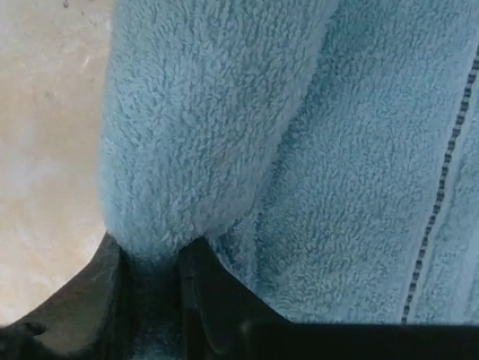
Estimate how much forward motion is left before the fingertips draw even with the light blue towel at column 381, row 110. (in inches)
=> 0.6
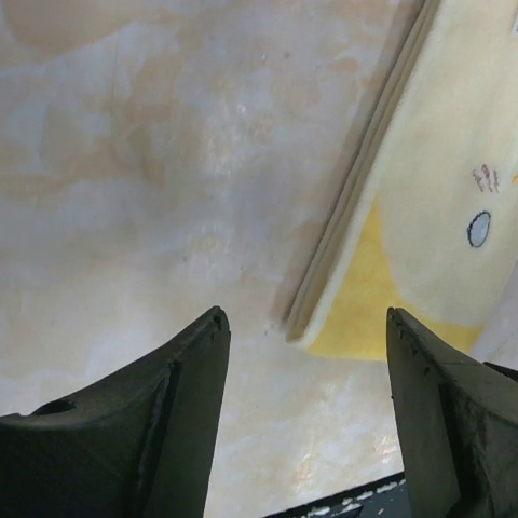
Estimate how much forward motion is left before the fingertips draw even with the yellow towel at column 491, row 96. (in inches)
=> 4.6
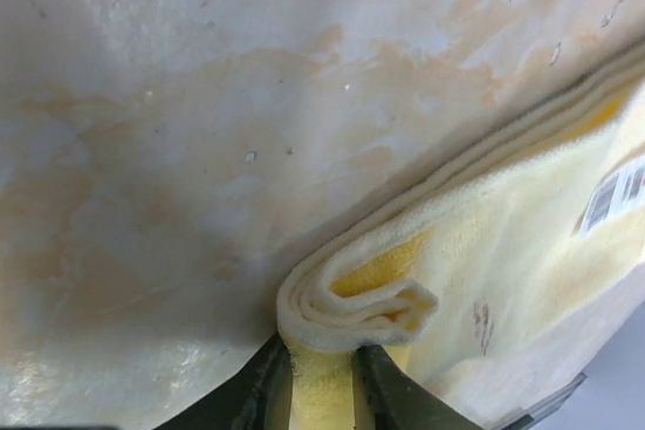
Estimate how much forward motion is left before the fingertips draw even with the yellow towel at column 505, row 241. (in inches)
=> 1.6
